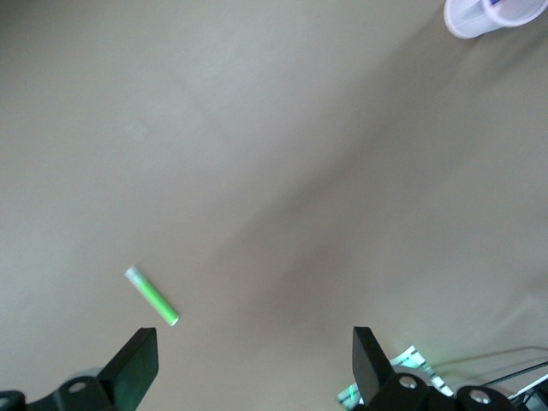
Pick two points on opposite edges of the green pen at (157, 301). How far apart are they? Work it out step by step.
Physical span: about 12.4 cm
Endpoints: (128, 269), (175, 322)
Span in pixels = sqrt((175 - 128)^2 + (322 - 269)^2) = 71 px
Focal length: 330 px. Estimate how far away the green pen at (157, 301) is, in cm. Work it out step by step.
Depth = focal length * physical span / span in pixels = 330 * 12.4 / 71 = 57.6 cm
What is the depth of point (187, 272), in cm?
57.1
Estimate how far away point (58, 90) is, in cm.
48.4
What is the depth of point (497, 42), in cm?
47.6
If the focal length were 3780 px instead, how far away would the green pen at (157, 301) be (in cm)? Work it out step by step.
Depth = focal length * physical span / span in pixels = 3780 * 12.4 / 71 = 660.2 cm
